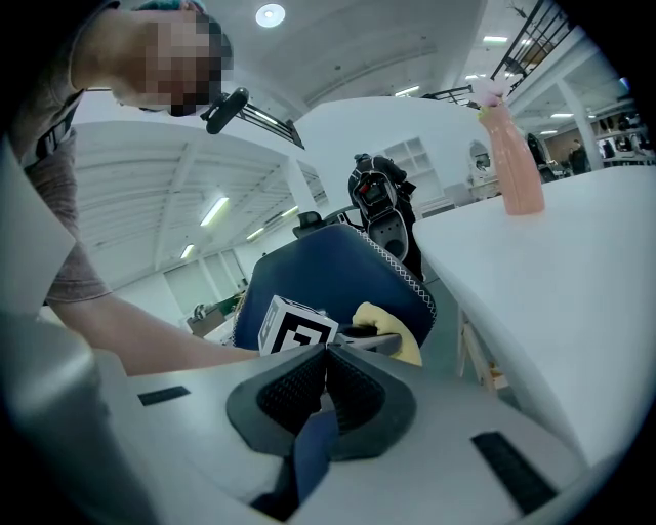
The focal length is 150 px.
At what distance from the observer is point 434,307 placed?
0.21 metres

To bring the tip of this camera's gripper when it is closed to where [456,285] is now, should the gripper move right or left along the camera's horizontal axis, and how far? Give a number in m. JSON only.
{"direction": "right", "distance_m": 0.097}

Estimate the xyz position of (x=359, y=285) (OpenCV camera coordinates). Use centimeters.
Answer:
(5.6, 3.5, 27.9)

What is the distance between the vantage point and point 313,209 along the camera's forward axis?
2525 mm

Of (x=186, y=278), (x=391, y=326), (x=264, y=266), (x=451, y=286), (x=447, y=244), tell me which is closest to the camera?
(x=451, y=286)

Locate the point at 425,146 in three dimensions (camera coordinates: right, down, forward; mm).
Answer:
(1752, -2170, 2094)

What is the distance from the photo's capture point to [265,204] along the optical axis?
14.273 ft

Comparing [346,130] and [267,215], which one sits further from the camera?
[267,215]

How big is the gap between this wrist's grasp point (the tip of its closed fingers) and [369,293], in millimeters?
180

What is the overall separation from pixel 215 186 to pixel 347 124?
9.340ft

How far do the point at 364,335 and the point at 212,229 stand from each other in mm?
5261

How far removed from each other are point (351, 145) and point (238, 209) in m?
3.09

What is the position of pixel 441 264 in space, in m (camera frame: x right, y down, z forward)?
(0.102, -0.002, 0.122)

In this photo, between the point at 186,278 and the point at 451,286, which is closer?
the point at 451,286

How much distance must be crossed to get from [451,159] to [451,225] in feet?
10.74

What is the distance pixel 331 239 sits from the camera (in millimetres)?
316

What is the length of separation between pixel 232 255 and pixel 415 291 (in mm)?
6504

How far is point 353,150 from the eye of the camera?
2.60 m

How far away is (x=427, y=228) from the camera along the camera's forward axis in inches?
10.81

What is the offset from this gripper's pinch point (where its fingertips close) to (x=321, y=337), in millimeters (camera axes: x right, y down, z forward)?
(-1, 21, 46)

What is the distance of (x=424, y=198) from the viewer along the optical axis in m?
2.42

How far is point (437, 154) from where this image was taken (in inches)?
81.73

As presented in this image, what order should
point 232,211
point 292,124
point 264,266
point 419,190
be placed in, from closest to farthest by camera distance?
point 264,266, point 419,190, point 292,124, point 232,211

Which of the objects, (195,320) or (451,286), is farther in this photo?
(195,320)

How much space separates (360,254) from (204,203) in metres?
3.74

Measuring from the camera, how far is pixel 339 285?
29.6 cm

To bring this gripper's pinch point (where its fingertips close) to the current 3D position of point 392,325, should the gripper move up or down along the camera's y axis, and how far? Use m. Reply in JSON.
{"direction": "down", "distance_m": 0.040}
